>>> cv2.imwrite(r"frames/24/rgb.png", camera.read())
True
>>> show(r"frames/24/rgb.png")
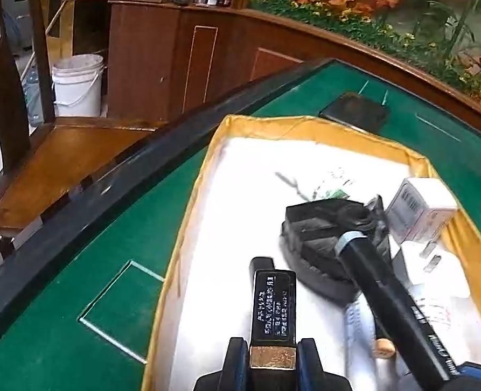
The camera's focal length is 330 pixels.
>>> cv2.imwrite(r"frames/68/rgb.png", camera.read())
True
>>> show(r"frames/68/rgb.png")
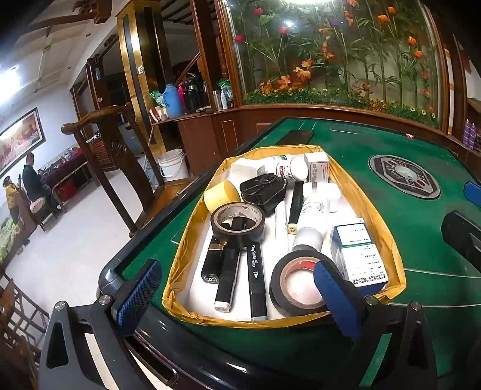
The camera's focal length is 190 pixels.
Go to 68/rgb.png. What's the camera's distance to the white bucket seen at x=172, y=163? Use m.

1.823 meters.

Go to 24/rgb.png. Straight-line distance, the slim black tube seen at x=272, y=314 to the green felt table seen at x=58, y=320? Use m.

I'd say 0.107 meters.

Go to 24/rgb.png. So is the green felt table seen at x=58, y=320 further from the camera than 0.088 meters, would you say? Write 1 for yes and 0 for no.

1

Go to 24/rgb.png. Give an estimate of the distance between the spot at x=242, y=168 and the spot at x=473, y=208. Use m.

Around 0.277 meters, point to point.

